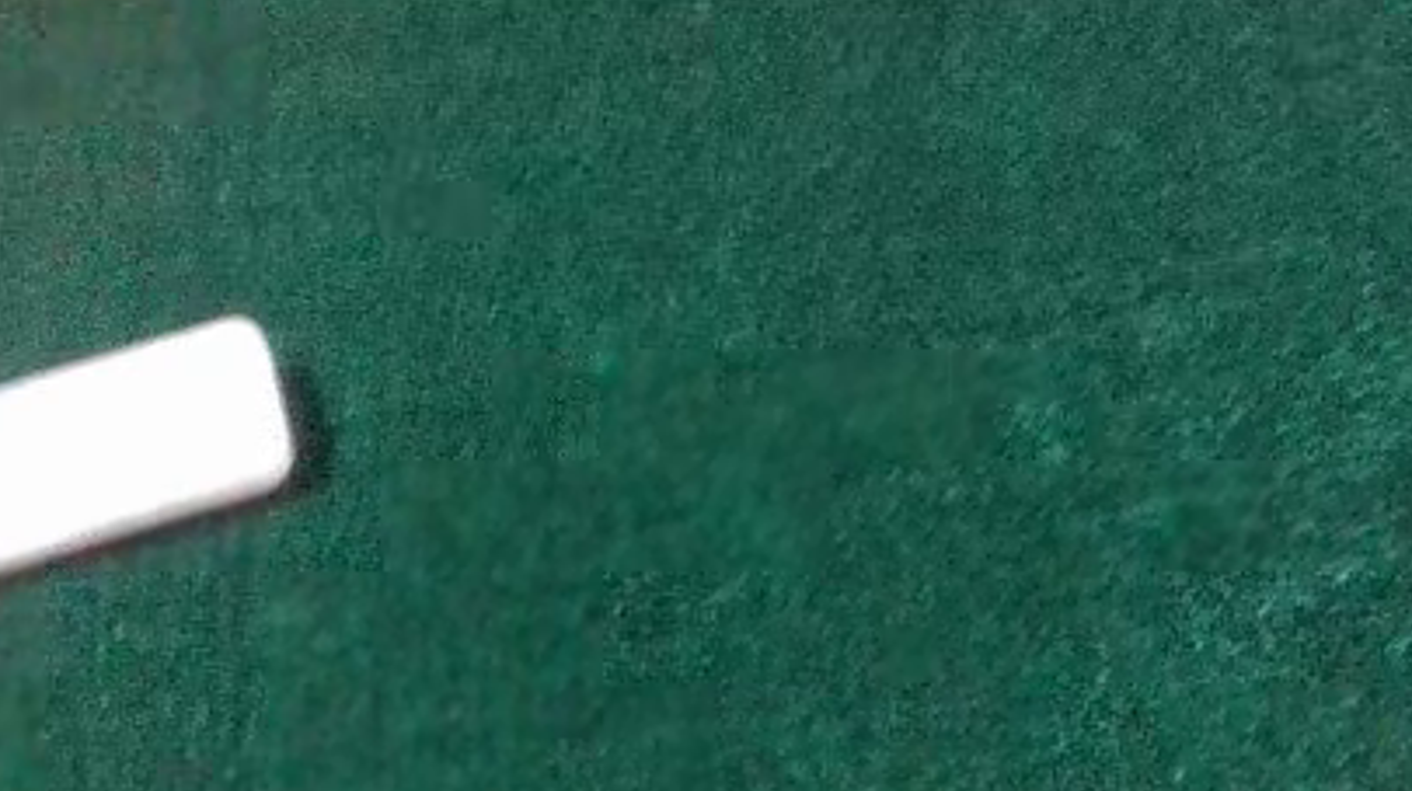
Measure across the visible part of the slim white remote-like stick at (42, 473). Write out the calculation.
Actual size ≈ 4.1 cm
Edges: (15, 383), (68, 556)
Apparent size = √((68 - 15)² + (556 - 383)²) = 181 px
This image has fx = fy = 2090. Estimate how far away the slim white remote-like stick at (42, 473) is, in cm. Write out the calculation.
Depth = focal length · actual size / apparent size = 2090 · 4.1 / 181 = 47.3 cm
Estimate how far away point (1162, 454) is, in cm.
44.7
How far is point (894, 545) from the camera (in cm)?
43.8
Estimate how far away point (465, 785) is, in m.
0.413
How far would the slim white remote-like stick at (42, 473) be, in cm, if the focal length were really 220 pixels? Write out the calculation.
Depth = focal length · actual size / apparent size = 220 · 4.1 / 181 = 5.0 cm
